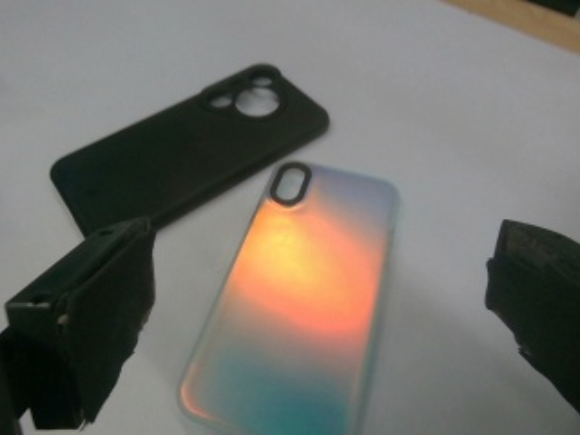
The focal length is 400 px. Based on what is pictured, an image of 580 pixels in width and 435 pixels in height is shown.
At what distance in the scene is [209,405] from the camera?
6.51 inches

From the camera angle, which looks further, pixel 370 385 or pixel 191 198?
pixel 191 198

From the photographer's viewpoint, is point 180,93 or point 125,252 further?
point 180,93

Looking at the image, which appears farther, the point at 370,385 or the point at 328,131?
the point at 328,131

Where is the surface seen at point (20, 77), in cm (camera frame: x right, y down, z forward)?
(-19.9, -10.4, 28.4)

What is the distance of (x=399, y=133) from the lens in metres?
0.259

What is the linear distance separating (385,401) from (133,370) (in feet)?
0.363

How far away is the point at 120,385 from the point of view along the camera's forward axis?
0.169 metres

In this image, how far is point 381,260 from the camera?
0.672 ft

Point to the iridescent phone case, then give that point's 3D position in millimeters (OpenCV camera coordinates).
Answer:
(305, 290), at (7, 36, 194)

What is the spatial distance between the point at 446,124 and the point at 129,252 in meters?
0.242

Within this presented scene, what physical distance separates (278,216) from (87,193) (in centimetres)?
10.6

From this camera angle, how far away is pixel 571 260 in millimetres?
71

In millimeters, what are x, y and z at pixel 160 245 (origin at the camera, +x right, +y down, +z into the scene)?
(-69, 15, 208)

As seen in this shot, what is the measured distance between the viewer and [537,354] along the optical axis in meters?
0.077

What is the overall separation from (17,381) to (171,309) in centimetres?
13.1

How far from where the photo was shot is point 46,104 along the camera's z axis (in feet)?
0.878

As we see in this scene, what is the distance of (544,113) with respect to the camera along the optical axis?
0.273 metres
